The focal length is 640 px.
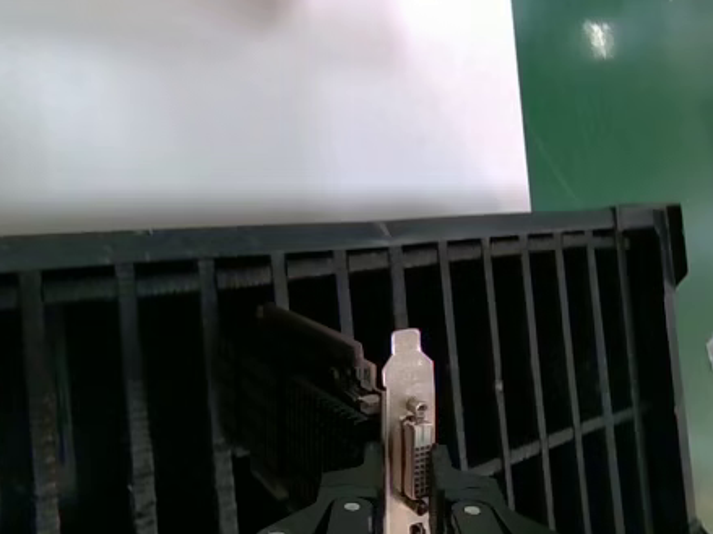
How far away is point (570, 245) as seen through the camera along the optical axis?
0.482m

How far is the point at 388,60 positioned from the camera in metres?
0.545

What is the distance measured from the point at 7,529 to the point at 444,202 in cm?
40.1

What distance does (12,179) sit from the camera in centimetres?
37.5

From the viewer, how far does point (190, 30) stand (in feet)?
1.447

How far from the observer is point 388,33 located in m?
0.547

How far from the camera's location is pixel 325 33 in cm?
50.8

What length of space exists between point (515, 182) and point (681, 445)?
27.8 cm

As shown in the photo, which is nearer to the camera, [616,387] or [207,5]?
[207,5]

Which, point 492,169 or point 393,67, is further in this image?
point 492,169

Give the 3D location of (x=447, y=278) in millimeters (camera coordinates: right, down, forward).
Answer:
(58, 7, 405)

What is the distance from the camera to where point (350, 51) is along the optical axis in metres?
0.522

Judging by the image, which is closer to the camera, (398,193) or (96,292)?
(96,292)

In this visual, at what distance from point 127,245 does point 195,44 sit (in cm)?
23.0

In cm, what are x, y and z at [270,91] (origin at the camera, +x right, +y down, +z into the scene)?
(-6.5, -13.3, 47.7)

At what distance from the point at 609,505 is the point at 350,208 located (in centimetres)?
30.7

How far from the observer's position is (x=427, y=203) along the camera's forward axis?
56.4 centimetres

